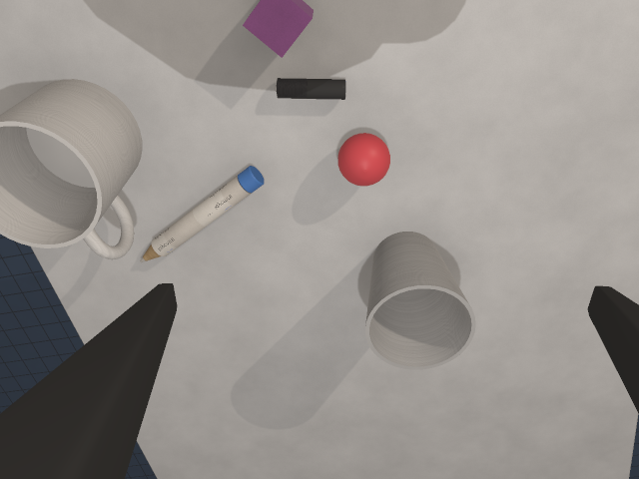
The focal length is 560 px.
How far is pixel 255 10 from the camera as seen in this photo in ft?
1.173

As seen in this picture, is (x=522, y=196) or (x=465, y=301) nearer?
(x=465, y=301)

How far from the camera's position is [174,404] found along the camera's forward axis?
59.4cm

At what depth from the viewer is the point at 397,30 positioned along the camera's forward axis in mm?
393

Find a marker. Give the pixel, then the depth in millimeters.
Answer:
(205, 213), 452 millimeters

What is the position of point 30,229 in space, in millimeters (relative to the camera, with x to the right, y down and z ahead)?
(-203, -7, 393)

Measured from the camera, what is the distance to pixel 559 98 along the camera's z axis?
416 millimetres

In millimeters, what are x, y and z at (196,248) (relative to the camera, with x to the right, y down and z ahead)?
(-108, 8, 491)

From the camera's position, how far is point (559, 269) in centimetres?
49.6

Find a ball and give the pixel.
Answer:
(363, 159)

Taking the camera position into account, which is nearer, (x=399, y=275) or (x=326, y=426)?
(x=399, y=275)

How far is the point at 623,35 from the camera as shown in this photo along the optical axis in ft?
1.288

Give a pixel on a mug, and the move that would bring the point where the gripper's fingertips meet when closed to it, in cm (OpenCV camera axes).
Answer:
(55, 176), offset (-22.4, -6.2, 34.3)

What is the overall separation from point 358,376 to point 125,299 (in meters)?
0.240

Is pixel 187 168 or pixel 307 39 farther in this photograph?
pixel 187 168

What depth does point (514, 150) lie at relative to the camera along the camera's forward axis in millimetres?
438

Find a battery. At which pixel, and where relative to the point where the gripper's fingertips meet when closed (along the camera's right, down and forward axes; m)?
(311, 88), offset (-0.018, -0.119, 0.294)

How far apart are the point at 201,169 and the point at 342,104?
0.125 meters

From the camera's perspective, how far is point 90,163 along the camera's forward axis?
35.2cm

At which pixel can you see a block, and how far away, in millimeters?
(279, 22), 361 millimeters

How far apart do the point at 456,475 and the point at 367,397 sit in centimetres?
16.6

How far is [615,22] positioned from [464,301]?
220 mm
